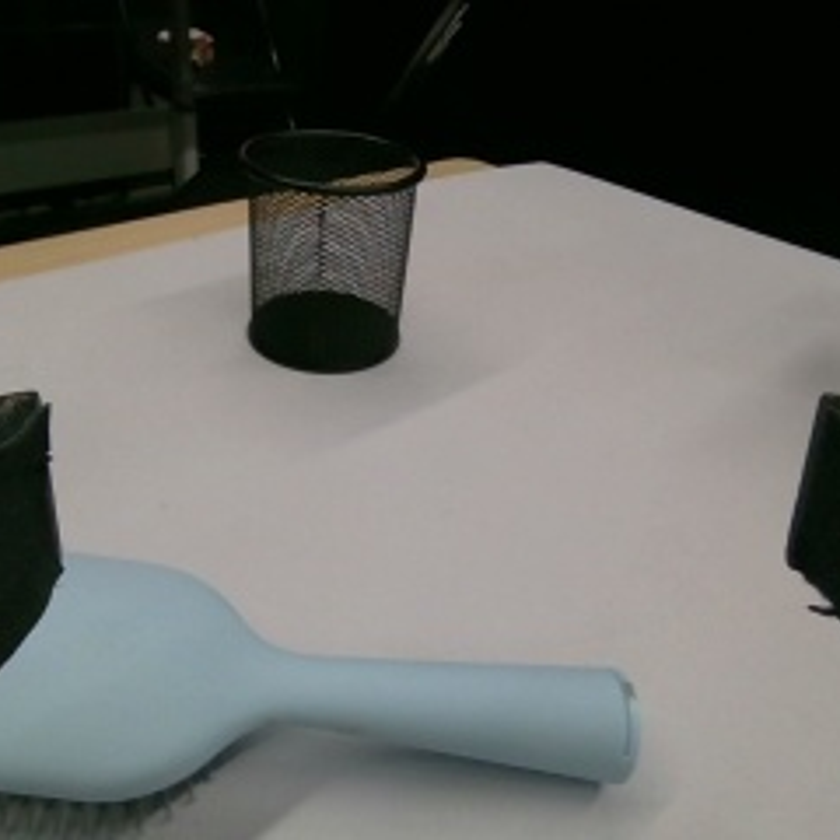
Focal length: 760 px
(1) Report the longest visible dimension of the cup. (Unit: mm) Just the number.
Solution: 127
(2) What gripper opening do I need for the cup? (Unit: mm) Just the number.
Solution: 76
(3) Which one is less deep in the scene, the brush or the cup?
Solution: brush
